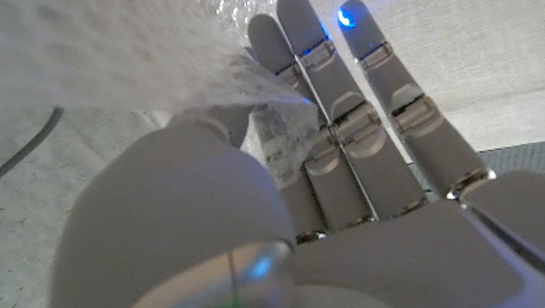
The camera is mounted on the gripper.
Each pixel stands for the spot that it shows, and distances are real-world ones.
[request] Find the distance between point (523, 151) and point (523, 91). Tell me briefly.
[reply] The distance from point (523, 151) to point (523, 91) is 18.3 centimeters.
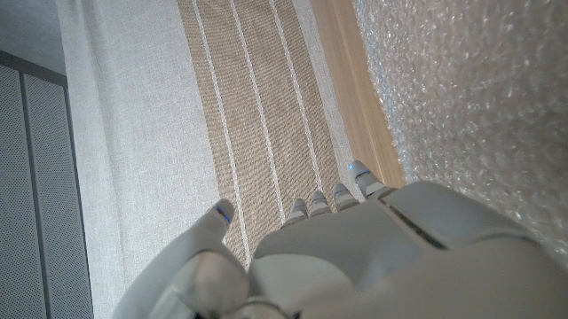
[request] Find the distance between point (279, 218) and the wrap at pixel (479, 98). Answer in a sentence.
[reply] The distance from point (279, 218) to the wrap at pixel (479, 98) is 44.9 centimeters.
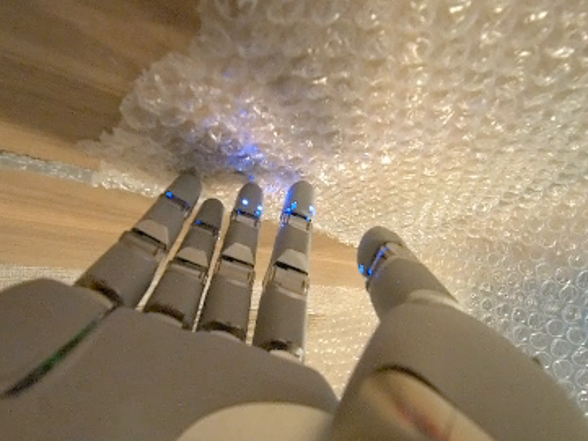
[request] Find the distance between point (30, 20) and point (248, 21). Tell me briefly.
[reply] The distance from point (30, 20) to point (248, 21) is 5.6 centimeters.
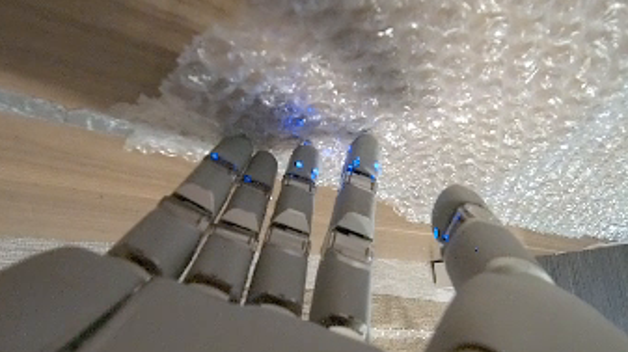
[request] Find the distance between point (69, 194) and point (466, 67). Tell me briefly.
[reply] The distance from point (69, 194) to point (466, 67) is 23.7 centimeters.
